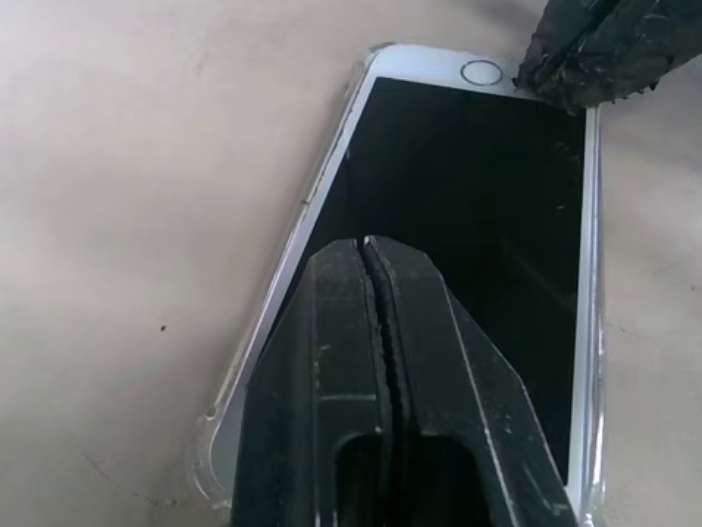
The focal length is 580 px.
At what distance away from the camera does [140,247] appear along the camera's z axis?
115 millimetres

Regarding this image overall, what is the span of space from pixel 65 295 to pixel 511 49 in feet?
0.442

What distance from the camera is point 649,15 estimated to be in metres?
0.123

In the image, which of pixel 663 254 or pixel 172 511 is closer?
pixel 172 511

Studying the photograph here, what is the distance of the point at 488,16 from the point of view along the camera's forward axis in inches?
6.87

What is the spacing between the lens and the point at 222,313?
10.8cm

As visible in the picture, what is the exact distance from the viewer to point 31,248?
0.370 feet

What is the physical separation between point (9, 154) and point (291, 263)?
0.239 feet

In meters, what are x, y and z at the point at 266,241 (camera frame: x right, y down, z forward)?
(-0.017, -0.005, 0.119)

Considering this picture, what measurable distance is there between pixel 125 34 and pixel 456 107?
0.095 metres

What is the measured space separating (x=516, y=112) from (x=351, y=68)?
4.5 cm

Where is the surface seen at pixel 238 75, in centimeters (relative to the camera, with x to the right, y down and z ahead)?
(-3.0, -5.0, 15.0)

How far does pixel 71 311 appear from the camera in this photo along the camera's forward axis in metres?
0.105

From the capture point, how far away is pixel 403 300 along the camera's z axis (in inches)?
2.90

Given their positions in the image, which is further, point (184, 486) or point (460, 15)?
point (460, 15)

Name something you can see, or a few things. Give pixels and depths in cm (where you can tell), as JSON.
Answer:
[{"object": "round home button", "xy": [480, 72], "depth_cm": 15.5}, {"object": "clear plastic phone case", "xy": [222, 446]}]

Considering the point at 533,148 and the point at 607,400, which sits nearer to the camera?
the point at 607,400

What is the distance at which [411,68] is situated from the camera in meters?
0.154
